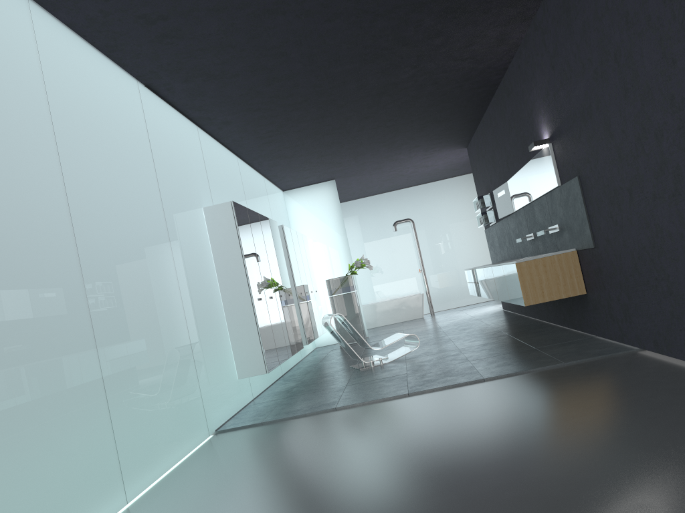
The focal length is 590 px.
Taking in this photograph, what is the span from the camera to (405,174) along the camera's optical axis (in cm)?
1532

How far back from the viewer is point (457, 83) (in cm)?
869

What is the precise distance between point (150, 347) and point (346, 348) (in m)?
4.08

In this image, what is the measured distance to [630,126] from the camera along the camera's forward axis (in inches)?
195

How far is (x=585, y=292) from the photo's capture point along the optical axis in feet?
23.2

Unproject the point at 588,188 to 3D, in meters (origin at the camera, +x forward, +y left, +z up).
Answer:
(6.27, -2.60, 0.86)

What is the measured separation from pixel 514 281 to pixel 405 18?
3404 mm

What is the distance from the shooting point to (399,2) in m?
5.74

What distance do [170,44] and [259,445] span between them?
3812 mm

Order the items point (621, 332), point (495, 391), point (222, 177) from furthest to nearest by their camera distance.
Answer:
1. point (222, 177)
2. point (621, 332)
3. point (495, 391)

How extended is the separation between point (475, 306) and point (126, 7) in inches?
518

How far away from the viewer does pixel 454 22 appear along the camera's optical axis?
649 centimetres

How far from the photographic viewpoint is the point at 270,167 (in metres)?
11.4

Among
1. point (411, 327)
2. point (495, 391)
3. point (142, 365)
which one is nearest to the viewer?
point (142, 365)

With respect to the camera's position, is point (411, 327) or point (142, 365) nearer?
point (142, 365)

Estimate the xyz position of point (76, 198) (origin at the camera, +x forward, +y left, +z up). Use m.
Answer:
(4.45, 2.00, 0.53)

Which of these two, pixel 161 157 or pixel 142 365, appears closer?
pixel 142 365

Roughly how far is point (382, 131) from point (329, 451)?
7119mm

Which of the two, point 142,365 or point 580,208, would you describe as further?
point 580,208

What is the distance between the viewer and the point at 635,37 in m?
4.54

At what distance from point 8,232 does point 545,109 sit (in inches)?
235

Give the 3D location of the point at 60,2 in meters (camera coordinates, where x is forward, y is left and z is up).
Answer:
(4.55, 2.17, 2.05)

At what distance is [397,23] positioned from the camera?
6.19m
